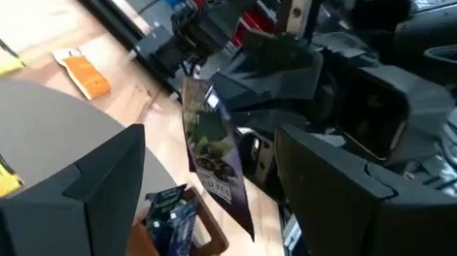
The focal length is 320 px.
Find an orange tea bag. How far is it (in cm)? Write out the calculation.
Pixel: (90, 81)
Endpoints: (63, 48), (101, 94)
Size in the image = sqrt((101 - 63)**2 + (94 - 48)**2) = 60 px
True size ~ 8.4 cm
Depth = focal length * true size / size in the image = 320 * 8.4 / 60 = 44.8 cm
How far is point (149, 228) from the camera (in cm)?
26.7
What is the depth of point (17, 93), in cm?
32.5
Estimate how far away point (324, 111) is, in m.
0.206
